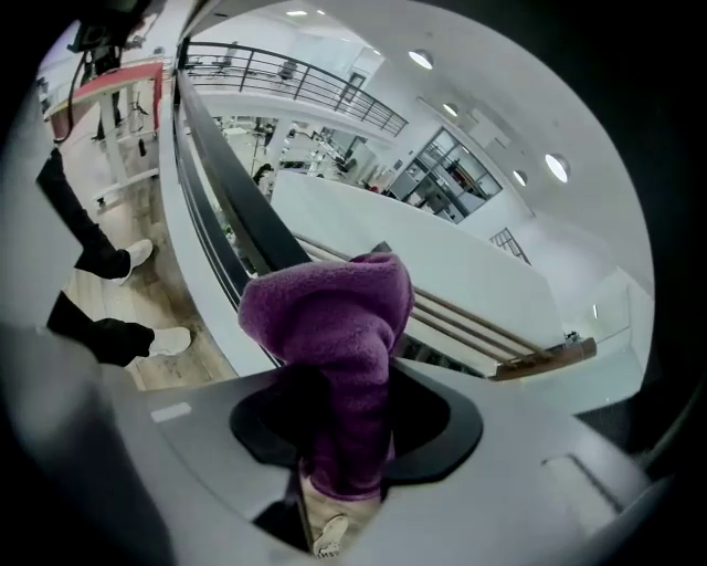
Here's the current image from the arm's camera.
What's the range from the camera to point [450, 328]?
Roughly 161.1 cm.

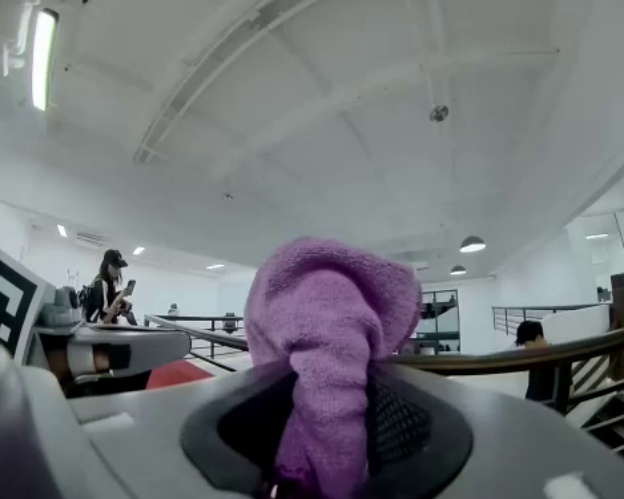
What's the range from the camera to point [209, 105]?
Roughly 209.2 cm.

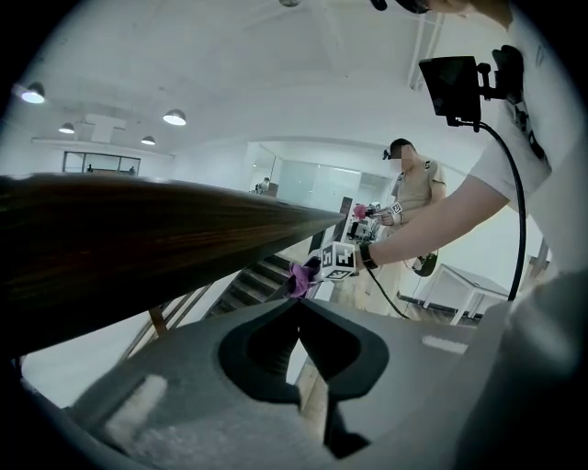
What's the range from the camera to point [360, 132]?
Roughly 164.8 cm.

